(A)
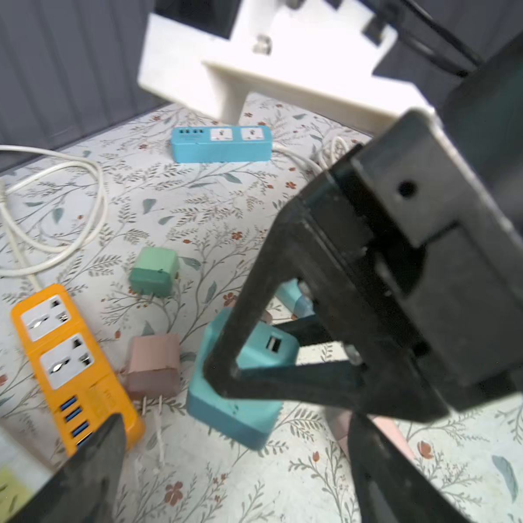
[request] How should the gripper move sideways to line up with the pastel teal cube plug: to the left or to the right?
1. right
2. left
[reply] 2
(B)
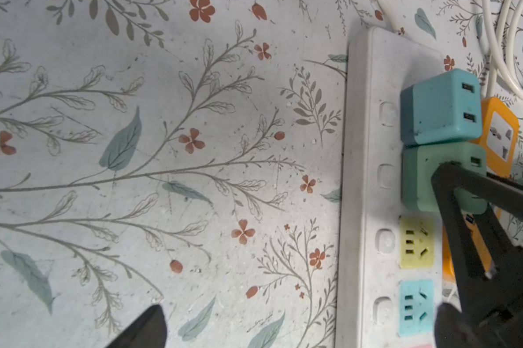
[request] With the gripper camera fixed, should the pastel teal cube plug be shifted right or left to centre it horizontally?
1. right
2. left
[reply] 2
